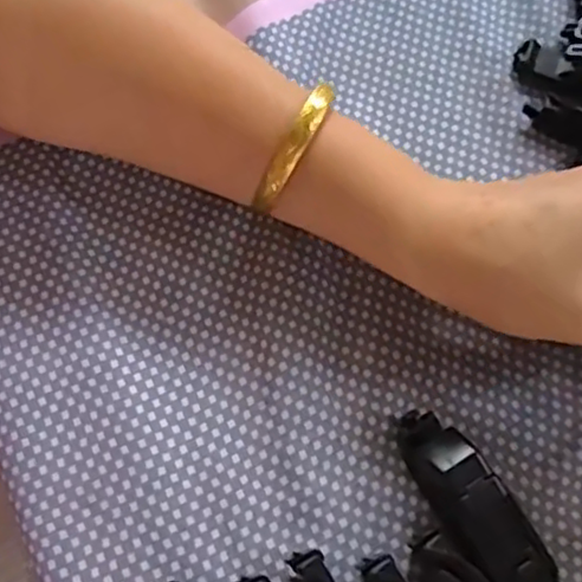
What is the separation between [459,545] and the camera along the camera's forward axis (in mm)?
251

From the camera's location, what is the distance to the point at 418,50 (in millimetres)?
331

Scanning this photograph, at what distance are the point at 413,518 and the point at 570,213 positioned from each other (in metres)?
0.120

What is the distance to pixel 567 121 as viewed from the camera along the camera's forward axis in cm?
32.2

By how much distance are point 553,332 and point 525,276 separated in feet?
0.076

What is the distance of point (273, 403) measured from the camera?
0.271 metres

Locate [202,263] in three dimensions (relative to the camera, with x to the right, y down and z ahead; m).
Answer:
(-0.037, -0.012, 0.285)

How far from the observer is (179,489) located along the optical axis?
260 millimetres

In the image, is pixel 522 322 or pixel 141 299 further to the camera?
pixel 141 299

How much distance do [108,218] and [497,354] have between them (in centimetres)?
16.6

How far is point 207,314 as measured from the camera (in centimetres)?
28.2

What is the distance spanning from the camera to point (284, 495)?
265 millimetres

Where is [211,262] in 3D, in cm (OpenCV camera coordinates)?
(-3.3, -1.2, 28.6)

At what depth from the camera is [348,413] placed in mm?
275

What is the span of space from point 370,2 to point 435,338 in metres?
0.163

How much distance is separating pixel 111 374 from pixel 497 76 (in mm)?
217

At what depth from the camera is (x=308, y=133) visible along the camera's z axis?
249mm

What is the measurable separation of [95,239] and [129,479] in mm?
97

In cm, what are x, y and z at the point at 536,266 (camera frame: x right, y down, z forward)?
(7.7, -0.9, 23.7)
